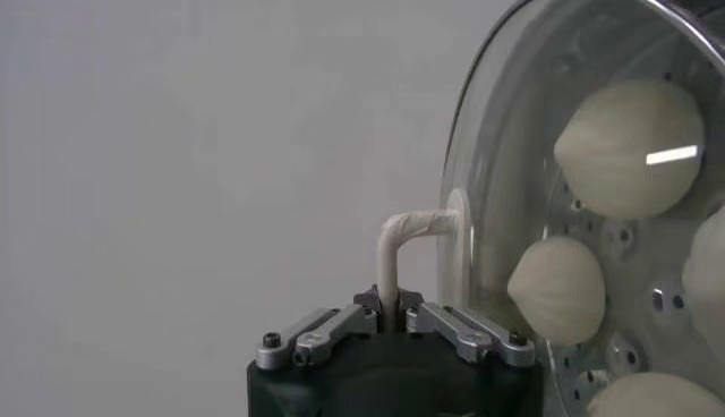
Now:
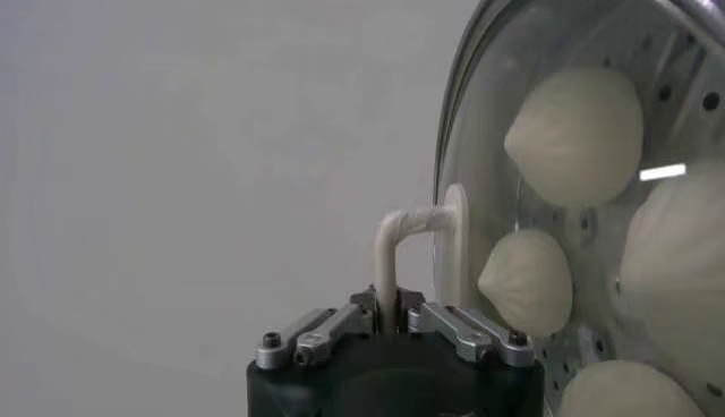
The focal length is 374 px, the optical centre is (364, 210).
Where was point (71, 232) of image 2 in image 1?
[94, 207]
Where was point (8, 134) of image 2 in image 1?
[38, 105]
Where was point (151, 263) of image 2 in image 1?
[169, 243]
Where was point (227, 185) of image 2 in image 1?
[249, 171]
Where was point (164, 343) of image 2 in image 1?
[177, 324]
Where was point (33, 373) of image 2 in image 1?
[48, 342]
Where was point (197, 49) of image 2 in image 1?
[229, 33]
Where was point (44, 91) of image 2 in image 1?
[76, 64]
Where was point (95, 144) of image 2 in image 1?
[123, 121]
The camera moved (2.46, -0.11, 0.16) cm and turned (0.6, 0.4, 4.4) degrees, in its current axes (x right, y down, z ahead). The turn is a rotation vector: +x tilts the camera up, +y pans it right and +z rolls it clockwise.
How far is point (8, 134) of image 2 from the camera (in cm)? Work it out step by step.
In image 1: (38, 105)
Lens distortion: small
Without the rotation = (38, 105) rotated by (-0.6, -0.4, -4.4) degrees = (27, 134)
Shift in x = 27 − 8 = 19 px
Pixels from centre = 27 − 364 = -337 px
Depth = (focal length × move right − pixels from centre × move ahead) ÷ shift = (374 × 2.46 − (-337) × 0.16) ÷ 19 = (920.04 − (-53.92)) ÷ 19 = 973.96 ÷ 19 = 51.3 cm
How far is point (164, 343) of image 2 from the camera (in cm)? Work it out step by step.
In image 1: (177, 324)
Lens distortion: small
Without the rotation = (177, 324) rotated by (-0.6, -0.4, -4.4) degrees = (183, 343)
Shift in x = 183 − 164 = 19 px
Pixels from centre = 183 − 364 = -181 px
Depth = (focal length × move right − pixels from centre × move ahead) ÷ shift = (374 × 2.46 − (-181) × 0.16) ÷ 19 = (920.04 − (-28.96)) ÷ 19 = 949 ÷ 19 = 49.9 cm
